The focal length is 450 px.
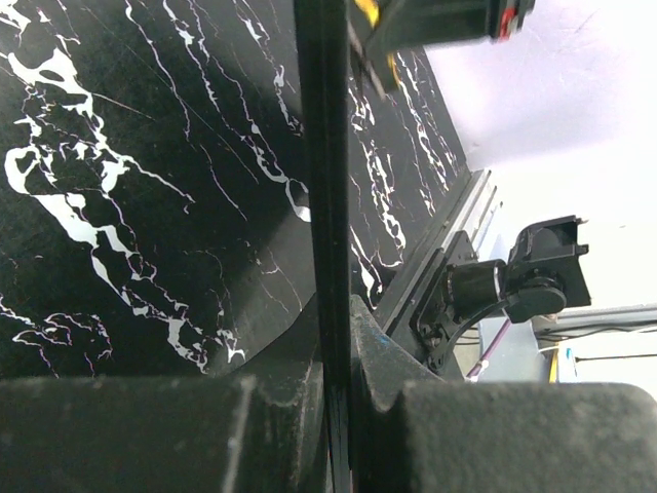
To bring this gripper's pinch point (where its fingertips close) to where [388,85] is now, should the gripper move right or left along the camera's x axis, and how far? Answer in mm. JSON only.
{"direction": "right", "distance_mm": 40}

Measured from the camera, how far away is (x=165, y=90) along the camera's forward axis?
257 millimetres

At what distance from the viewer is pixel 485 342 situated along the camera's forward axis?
558 millimetres

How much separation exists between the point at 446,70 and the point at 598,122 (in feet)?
0.731

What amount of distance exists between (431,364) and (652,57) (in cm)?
47.3

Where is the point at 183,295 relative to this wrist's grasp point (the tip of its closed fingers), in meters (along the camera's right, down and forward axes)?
(-0.081, 0.007, 0.091)

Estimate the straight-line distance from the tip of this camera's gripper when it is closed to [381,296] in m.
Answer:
0.251

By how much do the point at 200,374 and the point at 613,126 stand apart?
0.622 m

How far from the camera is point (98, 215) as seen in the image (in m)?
0.213

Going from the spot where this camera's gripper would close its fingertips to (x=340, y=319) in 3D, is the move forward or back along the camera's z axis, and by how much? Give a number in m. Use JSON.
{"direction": "back", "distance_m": 0.071}

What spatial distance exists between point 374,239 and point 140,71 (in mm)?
231

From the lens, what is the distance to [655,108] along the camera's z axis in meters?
0.558

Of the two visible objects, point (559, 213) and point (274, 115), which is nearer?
point (274, 115)

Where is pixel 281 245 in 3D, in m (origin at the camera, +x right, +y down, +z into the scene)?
(-0.032, 0.000, 0.307)

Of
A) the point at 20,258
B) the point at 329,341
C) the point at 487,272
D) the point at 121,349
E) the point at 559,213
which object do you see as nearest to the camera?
the point at 329,341

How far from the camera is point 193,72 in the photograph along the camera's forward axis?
276mm

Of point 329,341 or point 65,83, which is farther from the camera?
point 65,83

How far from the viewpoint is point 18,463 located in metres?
0.030

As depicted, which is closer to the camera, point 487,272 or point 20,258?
point 20,258

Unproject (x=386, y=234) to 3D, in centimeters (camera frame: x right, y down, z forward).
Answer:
(5.6, -1.1, 42.2)

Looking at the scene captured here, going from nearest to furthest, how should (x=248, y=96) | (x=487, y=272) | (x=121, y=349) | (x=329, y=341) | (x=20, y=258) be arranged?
(x=329, y=341) < (x=20, y=258) < (x=121, y=349) < (x=248, y=96) < (x=487, y=272)

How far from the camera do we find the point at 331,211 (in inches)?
2.62

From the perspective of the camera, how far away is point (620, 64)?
550 millimetres

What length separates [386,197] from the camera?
0.435m

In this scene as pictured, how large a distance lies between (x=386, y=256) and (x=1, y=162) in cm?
29.9

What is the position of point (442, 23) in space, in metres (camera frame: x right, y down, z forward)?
(0.075, -0.145, 0.285)

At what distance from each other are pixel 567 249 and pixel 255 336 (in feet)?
0.976
